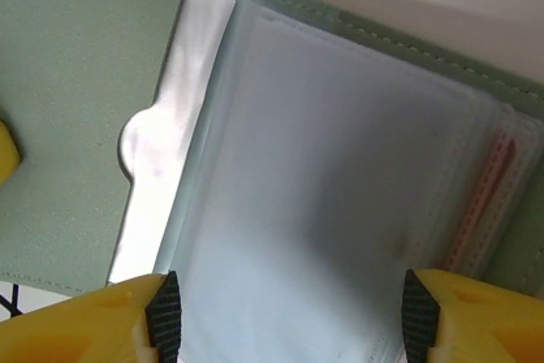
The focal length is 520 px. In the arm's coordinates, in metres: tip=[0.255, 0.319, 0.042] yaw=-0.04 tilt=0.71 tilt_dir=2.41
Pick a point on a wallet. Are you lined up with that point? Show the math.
Wallet: at (303, 152)
Going straight down, the gripper lands at: (332, 272)
Error right in the image ~ -0.008 m
Error up in the image ~ 0.025 m
Image right, in the arm's axes = (cos(yaw), sin(yaw)) = (cos(-0.04), sin(-0.04)) = (0.999, -0.040)
Image up, in the arm's axes = (-sin(yaw), cos(yaw)) = (0.040, 0.999)
Move = error right * image right + error up * image up = -0.008 * (0.999, -0.040) + 0.025 * (0.040, 0.999) = (-0.007, 0.025) m
Goal = tip + move = (0.255, 0.319) + (-0.007, 0.025) = (0.248, 0.344) m
Distance to move = sqrt((-0.007)**2 + 0.025**2) = 0.026 m
Lined up (within 0.02 m)? 0.026 >= 0.02, so no
